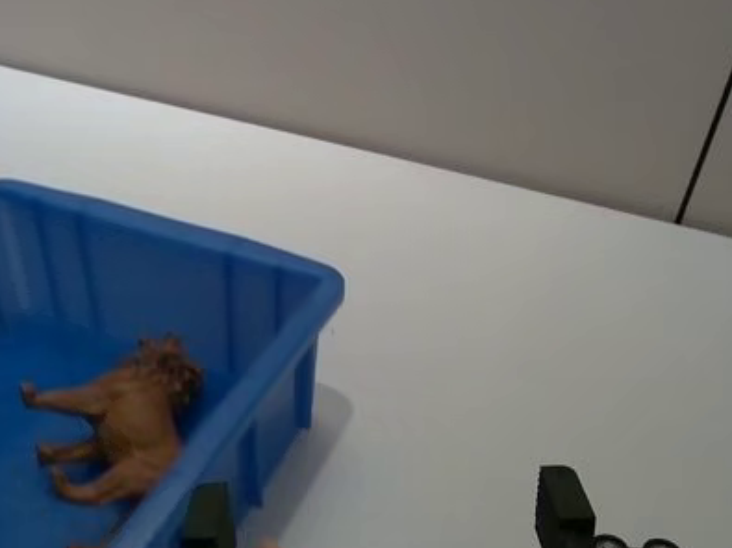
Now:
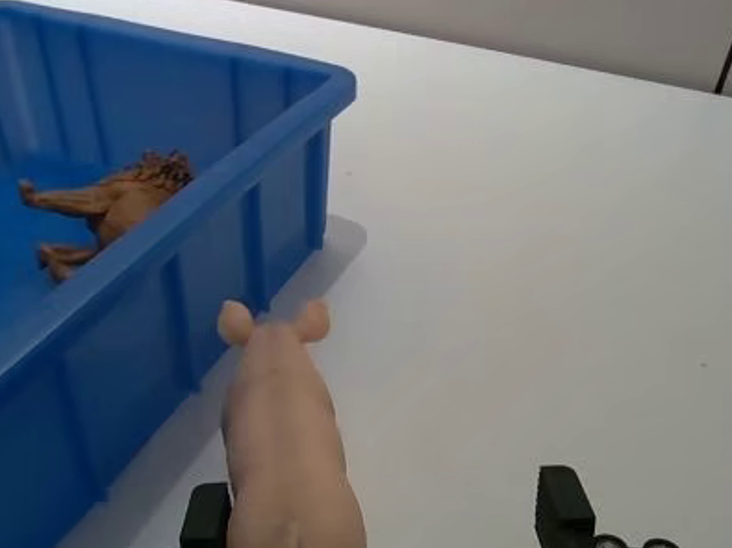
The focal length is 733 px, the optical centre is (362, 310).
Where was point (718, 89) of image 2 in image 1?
[679, 218]
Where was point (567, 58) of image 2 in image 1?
[539, 183]
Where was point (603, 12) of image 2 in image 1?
[573, 144]
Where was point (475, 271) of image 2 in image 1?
[456, 446]
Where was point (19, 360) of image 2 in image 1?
out of view
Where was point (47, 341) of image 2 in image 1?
out of view
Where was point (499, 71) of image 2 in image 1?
[475, 201]
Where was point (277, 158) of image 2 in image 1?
[273, 386]
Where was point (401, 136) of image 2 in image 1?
[382, 282]
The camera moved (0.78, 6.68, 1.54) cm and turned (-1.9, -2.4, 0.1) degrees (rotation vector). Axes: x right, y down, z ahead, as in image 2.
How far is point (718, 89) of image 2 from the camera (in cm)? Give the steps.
In image 1: (679, 218)
Lens distortion: small
Without the rotation = (679, 218) rotated by (1.9, 2.4, -0.1) degrees = (718, 191)
Parallax in y = 191 − 89 = 102 px
Pixels from centre = 191 − 310 = -119 px
Depth = (focal length × move down − pixels from centre × move ahead) ÷ parallax = (733 × 6.68 − (-119) × 1.54) ÷ 102 = (4896.44 − (-183.26)) ÷ 102 = 5079.7 ÷ 102 = 49.8 cm
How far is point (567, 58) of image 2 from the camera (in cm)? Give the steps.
In image 1: (539, 183)
Lens distortion: small
Without the rotation = (539, 183) rotated by (1.9, 2.4, -0.1) degrees = (573, 156)
Parallax in y = 156 − 58 = 98 px
Pixels from centre = 156 − 310 = -154 px
Depth = (focal length × move down − pixels from centre × move ahead) ÷ parallax = (733 × 6.68 − (-154) × 1.54) ÷ 98 = (4896.44 − (-237.16)) ÷ 98 = 5133.6 ÷ 98 = 52.4 cm
